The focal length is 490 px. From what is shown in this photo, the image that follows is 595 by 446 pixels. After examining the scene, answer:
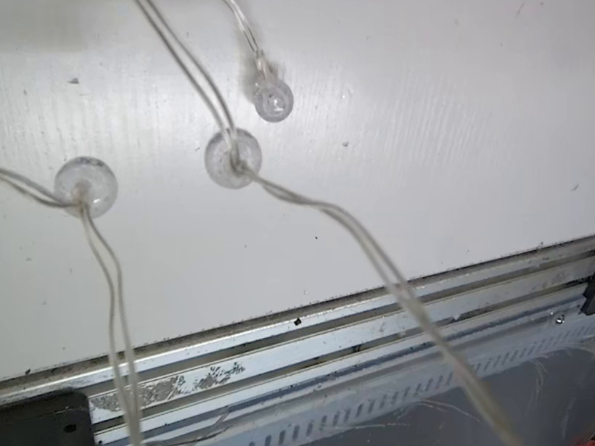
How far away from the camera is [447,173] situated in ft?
0.925

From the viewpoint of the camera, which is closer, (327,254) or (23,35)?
(23,35)

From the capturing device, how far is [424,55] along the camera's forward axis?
0.230 metres

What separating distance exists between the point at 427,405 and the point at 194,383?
23.0 centimetres

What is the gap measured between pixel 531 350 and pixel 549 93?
0.844ft

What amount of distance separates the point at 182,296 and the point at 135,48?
119 millimetres

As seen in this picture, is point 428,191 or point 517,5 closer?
point 517,5

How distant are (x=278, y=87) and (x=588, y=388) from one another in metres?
0.561

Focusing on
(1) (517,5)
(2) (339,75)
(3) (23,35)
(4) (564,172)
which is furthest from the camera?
(4) (564,172)

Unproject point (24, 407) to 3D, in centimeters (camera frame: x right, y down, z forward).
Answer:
(-13.2, 8.3, 23.5)

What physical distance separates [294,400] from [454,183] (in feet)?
0.562

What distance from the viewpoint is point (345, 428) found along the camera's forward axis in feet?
1.263

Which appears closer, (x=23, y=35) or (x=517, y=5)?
(x=23, y=35)

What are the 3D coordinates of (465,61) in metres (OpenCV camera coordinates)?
(0.084, -0.076, 0.242)

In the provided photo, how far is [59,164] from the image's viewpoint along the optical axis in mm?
186

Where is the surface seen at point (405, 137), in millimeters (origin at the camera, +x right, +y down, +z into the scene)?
(57, -42, 253)

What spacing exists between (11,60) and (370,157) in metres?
0.162

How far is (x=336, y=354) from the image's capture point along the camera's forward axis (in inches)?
12.99

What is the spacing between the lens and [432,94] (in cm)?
24.5

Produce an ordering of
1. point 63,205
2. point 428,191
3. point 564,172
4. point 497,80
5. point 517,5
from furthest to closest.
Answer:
point 564,172
point 428,191
point 497,80
point 517,5
point 63,205

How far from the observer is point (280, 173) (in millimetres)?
233

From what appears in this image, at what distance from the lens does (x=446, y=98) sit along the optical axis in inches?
9.83

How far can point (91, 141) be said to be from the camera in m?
0.187
